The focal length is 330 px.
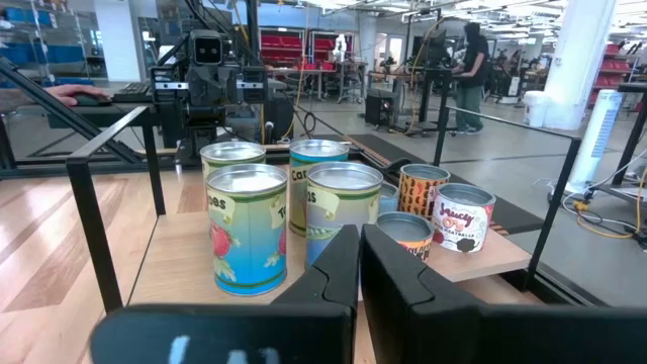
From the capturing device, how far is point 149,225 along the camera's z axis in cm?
48.4

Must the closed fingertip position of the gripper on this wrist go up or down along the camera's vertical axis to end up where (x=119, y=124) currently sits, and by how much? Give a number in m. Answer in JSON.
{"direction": "up", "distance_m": 0.069}

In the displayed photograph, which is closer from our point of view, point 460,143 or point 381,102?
point 460,143

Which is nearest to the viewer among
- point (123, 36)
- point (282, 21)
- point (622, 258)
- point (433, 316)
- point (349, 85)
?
point (433, 316)

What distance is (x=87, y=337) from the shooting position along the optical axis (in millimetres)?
294

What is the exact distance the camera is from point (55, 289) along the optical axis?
0.350 m

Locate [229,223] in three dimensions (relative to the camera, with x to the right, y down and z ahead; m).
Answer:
(-0.079, 0.032, 0.263)

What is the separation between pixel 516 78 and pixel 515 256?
4869 mm

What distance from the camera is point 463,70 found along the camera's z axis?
12.360 ft

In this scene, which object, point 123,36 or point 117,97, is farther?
point 123,36

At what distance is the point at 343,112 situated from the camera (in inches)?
183.95

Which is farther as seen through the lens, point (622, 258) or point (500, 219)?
point (500, 219)

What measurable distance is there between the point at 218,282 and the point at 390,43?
15.648 ft

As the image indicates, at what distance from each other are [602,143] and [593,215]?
27.65 inches

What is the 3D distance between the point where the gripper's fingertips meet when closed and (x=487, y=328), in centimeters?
7.2

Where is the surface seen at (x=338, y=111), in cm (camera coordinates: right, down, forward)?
(13.7, -102.3, 467.3)

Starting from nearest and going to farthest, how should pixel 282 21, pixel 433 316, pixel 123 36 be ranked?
pixel 433 316 → pixel 123 36 → pixel 282 21

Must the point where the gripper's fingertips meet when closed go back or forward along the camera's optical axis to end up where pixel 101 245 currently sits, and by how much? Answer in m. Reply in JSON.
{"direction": "forward", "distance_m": 0.106}

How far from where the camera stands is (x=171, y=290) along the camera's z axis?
0.288 meters

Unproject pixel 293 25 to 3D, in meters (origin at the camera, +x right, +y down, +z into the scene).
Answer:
(-0.467, -2.111, 4.367)

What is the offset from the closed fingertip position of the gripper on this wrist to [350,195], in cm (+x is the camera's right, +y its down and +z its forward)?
(0.7, -0.9, 16.3)

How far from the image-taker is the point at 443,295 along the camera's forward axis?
0.062 metres

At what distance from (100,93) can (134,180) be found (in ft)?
1.922

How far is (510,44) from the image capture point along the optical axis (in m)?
4.374

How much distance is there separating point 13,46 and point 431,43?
15.263 ft

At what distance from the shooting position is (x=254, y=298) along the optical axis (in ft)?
0.934

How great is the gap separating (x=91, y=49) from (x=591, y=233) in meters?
5.237
